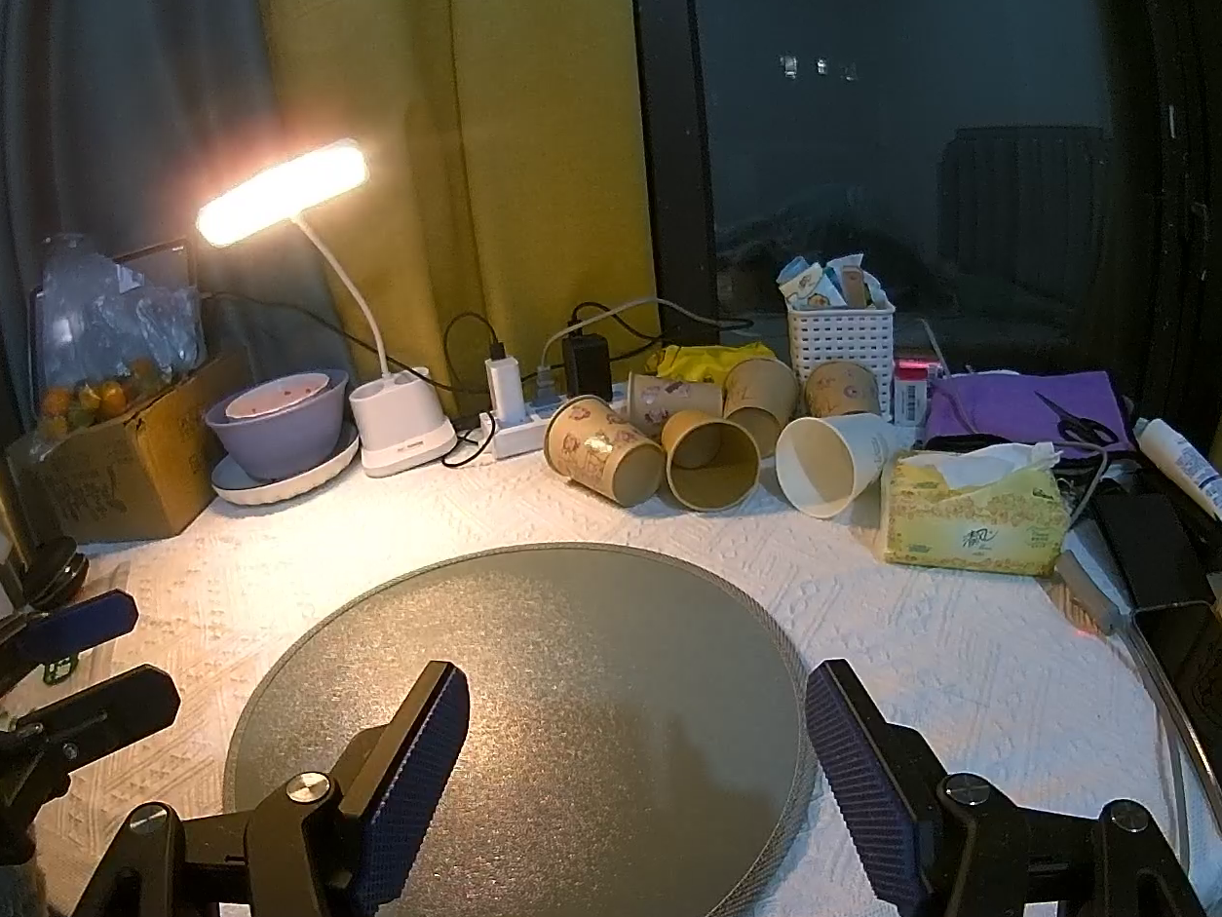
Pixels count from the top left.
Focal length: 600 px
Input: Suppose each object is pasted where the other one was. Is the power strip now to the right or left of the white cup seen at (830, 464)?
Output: Right.
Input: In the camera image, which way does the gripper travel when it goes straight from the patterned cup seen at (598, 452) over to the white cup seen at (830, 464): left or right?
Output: Right.
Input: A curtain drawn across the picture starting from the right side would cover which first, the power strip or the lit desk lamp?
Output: The power strip.
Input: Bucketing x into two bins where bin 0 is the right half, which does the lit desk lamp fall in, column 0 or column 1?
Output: Column 1.
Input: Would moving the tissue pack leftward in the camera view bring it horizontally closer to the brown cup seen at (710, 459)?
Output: Yes.
